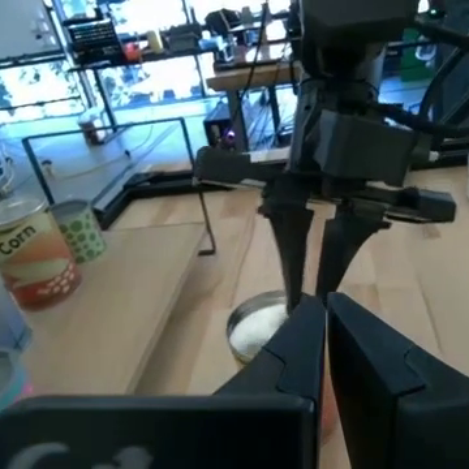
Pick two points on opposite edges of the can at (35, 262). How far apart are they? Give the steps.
Real span ≈ 10.8 cm
Edges: (1, 202), (58, 302)
Apparent span = sqrt((58 - 1)^2 + (302 - 202)^2) = 115 px
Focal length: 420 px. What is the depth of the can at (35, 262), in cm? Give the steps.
Distance = focal length * real span / apparent span = 420 * 10.8 / 115 = 39.4 cm
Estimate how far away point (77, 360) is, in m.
0.34
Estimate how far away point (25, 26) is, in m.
3.40
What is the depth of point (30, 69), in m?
3.59
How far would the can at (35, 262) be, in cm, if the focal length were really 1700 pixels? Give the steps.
Distance = focal length * real span / apparent span = 1700 * 10.8 / 115 = 159.7 cm
